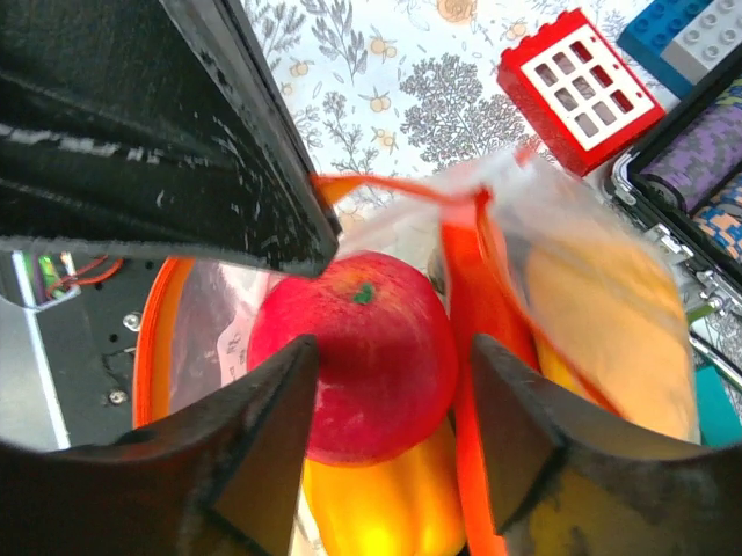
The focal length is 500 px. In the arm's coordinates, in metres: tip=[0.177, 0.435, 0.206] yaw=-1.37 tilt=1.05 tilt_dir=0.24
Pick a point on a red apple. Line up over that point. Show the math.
Red apple: pixel (399, 414)
Going straight down, the gripper lands at: (392, 345)
Offset right in the image ≈ 0.002 m
Offset up in the image ≈ -0.020 m
Image right, in the arm's axes = (cos(yaw), sin(yaw)) = (cos(-1.37), sin(-1.37)) = (0.199, -0.980)
Image up, in the arm's axes = (-sin(yaw), cos(yaw)) = (0.980, 0.199)
Move = offset right * image right + offset up * image up = 0.002 * (0.199, -0.980) + (-0.020) * (0.980, 0.199) = (-0.019, -0.006) m
Goal = tip + move = (0.177, 0.435) + (-0.019, -0.006) = (0.158, 0.429) m
Distance to move = sqrt((-0.019)^2 + (-0.006)^2) = 0.01992 m
Lined up before the move (within 0.02 m)? 0.01992 < 0.02, so yes
